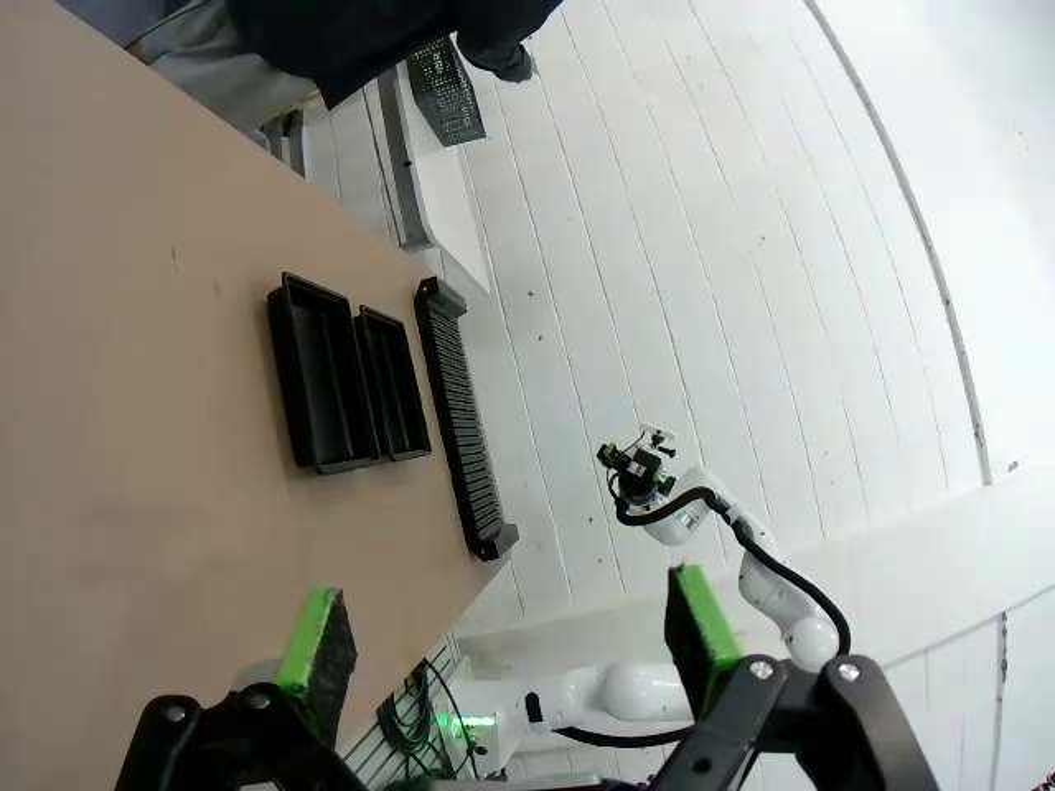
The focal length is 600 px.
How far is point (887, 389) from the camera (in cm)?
188.7
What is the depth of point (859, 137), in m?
1.96
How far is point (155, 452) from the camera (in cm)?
33.5
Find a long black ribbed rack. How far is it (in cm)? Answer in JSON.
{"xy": [437, 304], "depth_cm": 100.3}
